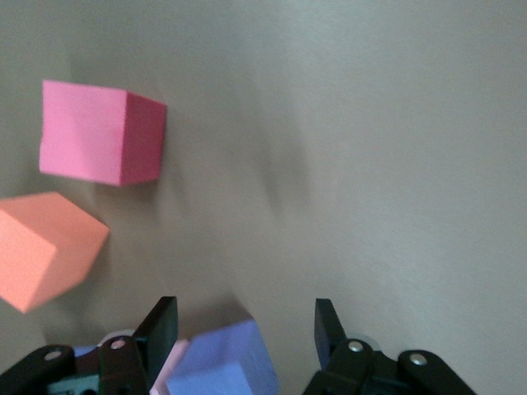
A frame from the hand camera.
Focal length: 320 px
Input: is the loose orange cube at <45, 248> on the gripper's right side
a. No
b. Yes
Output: a
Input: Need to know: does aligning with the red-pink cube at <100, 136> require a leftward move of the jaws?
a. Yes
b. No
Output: a
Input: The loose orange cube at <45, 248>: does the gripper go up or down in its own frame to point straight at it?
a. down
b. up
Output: b
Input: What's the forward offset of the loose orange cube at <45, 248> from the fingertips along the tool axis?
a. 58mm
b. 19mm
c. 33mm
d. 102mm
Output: a
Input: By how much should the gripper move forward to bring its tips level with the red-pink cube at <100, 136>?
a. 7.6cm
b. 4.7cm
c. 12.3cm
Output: b
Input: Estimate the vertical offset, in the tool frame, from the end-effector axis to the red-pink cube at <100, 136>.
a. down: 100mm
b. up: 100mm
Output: b
